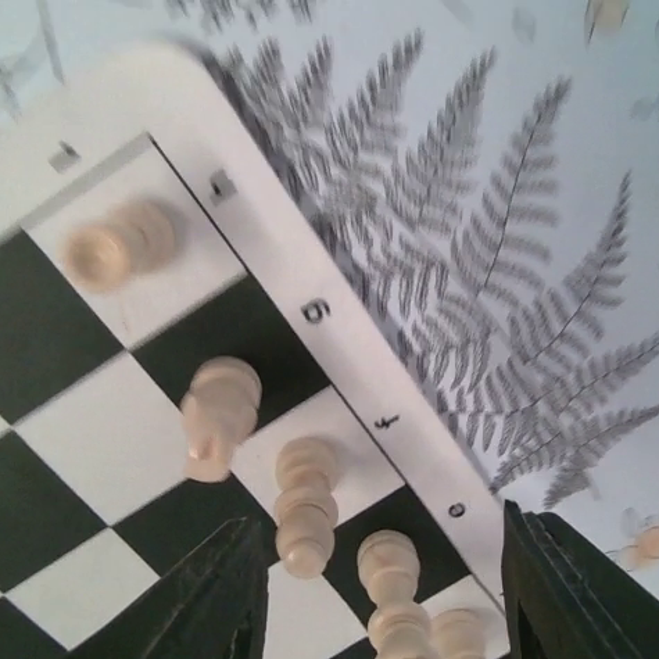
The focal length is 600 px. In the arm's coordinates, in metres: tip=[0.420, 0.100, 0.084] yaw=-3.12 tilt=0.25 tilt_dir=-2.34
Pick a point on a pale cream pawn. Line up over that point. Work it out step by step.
Pale cream pawn: pixel (221, 401)
Spot straight below the gripper: (355, 399)
Error right in the picture ≈ -0.032 m
Error up in the picture ≈ 0.011 m
Picture right, in the arm's axes = (cos(yaw), sin(yaw)) = (cos(-3.12), sin(-3.12)) = (-1.000, -0.022)
Picture up, in the arm's axes = (-sin(yaw), cos(yaw)) = (0.022, -1.000)
Move = error right × picture right + error up × picture up = -0.032 × (-1.000, -0.022) + 0.011 × (0.022, -1.000) = (0.032, -0.010) m
Goal = tip + move = (0.420, 0.100) + (0.032, -0.010) = (0.452, 0.090) m
Length of the move = √(0.032² + (-0.010)²) = 0.034 m
Lined up already (within 0.02 m)? 0.034 ≥ 0.02, so no
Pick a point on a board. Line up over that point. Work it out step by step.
Board: pixel (0, 512)
Spot straight below the gripper: (355, 399)
Error right in the picture ≈ -0.096 m
Error up in the picture ≈ -0.027 m
Picture right, in the arm's axes = (cos(yaw), sin(yaw)) = (cos(-3.12), sin(-3.12)) = (-1.000, -0.022)
Picture up, in the arm's axes = (-sin(yaw), cos(yaw)) = (0.022, -1.000)
Move = error right × picture right + error up × picture up = -0.096 × (-1.000, -0.022) + (-0.027) × (0.022, -1.000) = (0.095, 0.029) m
Goal = tip + move = (0.420, 0.100) + (0.095, 0.029) = (0.515, 0.129) m
Length of the move = √(0.095² + 0.029²) = 0.099 m
Lined up already (within 0.02 m)? 0.099 ≥ 0.02, so no
